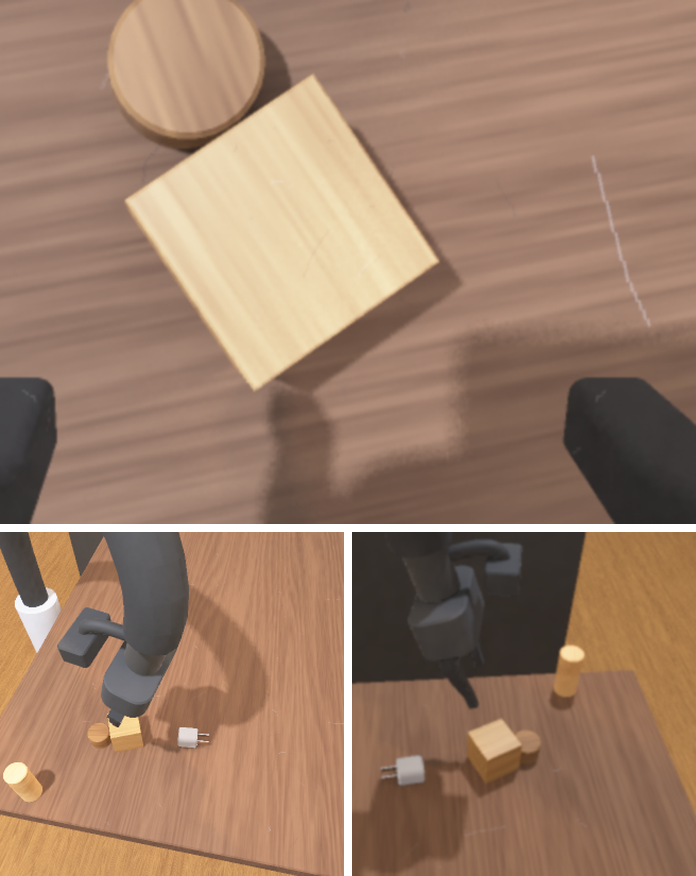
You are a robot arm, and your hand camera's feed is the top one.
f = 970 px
The side of the gripper that the cylinder near [184, 65] is on is the left.
From the wrist cam's viewpoint, getting the tool on the cylinder near [184, 65] means going up.
The gripper's remaining advance to be level with the cylinder near [184, 65] is 115 mm.
